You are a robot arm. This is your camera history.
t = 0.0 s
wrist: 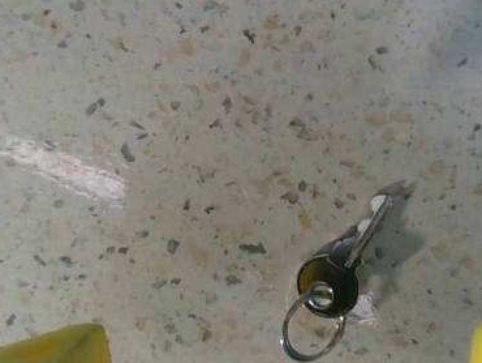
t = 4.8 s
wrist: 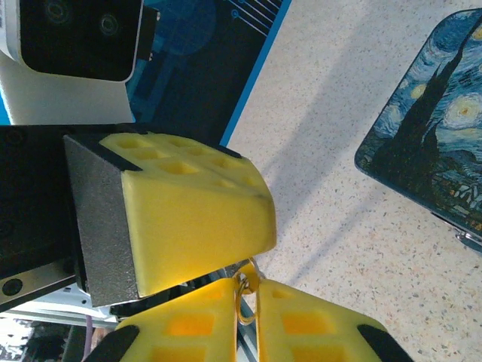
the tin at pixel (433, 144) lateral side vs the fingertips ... right
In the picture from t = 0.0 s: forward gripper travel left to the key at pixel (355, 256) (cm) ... 2.2
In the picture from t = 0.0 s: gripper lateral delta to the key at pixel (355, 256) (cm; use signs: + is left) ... -1.5
